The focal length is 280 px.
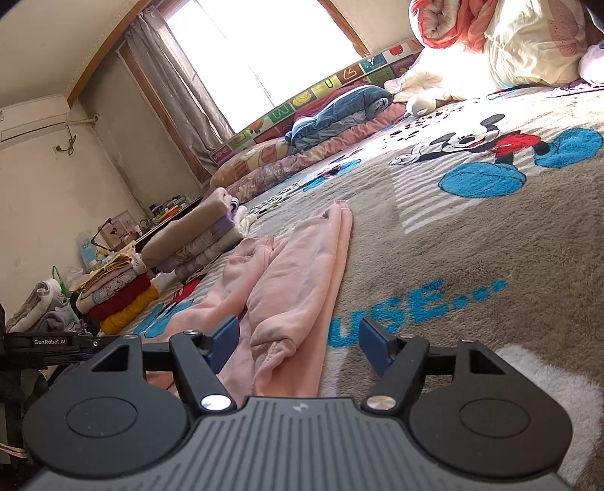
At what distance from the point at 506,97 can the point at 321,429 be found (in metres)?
0.737

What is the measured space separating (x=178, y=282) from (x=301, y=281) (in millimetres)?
534

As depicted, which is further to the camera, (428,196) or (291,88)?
(291,88)

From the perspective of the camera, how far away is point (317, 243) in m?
0.294

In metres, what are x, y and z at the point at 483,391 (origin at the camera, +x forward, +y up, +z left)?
(0.053, -0.034, -0.046)

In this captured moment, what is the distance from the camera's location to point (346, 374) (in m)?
0.145

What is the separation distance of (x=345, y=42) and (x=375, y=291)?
1837 mm

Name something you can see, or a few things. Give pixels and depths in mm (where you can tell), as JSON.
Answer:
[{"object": "window", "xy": [257, 57]}, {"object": "sleeve cuff", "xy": [272, 351], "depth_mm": 159}]

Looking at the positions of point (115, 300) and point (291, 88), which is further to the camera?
point (291, 88)

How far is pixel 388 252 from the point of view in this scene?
22.6 cm

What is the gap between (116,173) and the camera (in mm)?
2155

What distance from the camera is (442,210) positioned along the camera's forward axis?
9.04 inches

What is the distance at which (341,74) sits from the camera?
1.451 m

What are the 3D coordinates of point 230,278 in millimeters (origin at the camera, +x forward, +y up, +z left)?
(358, -31, 88)

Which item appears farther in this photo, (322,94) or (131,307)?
(322,94)

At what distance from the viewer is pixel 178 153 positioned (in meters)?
1.990

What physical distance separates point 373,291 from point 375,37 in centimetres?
182.6

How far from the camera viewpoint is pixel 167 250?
0.598 metres
